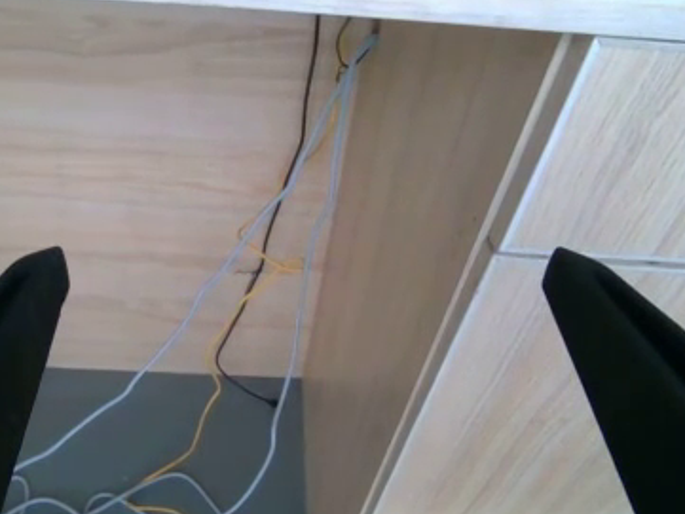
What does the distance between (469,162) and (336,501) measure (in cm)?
52.4

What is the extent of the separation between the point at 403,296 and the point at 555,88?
0.881ft

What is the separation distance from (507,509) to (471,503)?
0.034m

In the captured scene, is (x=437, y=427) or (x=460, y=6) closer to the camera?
(x=460, y=6)

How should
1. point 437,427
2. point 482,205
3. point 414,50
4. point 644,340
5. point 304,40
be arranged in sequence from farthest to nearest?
point 304,40 > point 414,50 > point 437,427 > point 482,205 > point 644,340

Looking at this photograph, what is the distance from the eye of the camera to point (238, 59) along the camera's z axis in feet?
2.596

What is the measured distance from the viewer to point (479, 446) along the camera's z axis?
506 mm

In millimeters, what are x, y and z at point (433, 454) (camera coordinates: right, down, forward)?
(71, 157, 515)

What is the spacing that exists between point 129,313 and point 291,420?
0.345 metres

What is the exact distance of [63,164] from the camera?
2.870 ft

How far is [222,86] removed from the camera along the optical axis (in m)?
0.813

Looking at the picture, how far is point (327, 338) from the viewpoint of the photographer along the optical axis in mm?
939

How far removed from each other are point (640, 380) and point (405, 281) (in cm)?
44.4

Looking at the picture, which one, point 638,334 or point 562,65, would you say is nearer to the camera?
point 638,334

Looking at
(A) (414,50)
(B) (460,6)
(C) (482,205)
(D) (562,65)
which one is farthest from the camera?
(A) (414,50)

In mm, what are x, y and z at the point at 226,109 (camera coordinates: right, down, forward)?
(-150, -188, 835)

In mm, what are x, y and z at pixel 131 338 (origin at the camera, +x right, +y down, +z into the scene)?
(-379, 149, 1129)

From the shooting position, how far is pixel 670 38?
0.279m

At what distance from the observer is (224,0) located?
0.251 metres

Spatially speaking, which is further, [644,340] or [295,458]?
[295,458]

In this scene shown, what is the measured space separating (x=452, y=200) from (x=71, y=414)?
927 millimetres

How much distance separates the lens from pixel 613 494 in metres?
0.569

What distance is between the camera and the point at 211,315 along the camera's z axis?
109.5 centimetres
